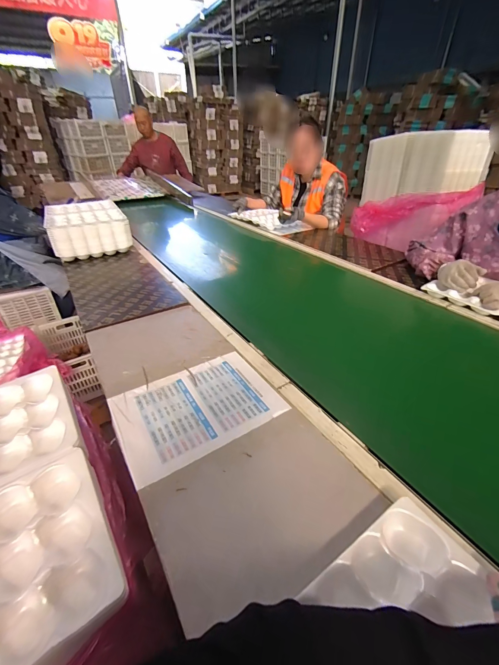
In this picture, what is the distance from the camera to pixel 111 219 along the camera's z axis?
47.93 inches

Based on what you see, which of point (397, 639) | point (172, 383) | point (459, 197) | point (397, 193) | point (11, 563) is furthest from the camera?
point (397, 193)

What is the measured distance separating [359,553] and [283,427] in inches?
8.01

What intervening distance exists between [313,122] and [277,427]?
1789 mm

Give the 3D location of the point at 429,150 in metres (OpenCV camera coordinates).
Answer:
(0.794, -0.806, 1.278)

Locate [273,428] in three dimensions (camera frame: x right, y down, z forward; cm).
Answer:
(4.1, 16.8, 50.6)

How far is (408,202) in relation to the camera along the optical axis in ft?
4.471

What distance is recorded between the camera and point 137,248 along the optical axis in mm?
1346

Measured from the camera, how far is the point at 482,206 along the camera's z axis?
98.4 cm

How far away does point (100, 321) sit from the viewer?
802 mm

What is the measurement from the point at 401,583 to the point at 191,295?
0.836m

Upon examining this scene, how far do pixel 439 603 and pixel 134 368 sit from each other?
1.941ft

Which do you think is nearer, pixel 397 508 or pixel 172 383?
pixel 397 508

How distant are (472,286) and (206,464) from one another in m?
0.995

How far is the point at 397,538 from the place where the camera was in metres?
0.361

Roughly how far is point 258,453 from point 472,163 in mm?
1579

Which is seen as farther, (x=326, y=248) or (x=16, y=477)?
(x=326, y=248)

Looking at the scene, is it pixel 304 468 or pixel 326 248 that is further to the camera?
pixel 326 248

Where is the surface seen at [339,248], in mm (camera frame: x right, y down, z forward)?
(424, -400, 1369)

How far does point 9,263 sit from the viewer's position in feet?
5.389

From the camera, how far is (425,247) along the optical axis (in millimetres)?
1113

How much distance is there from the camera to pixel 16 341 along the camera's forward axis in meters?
1.553

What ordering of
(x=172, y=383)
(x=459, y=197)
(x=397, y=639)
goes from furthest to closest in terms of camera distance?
(x=459, y=197), (x=172, y=383), (x=397, y=639)
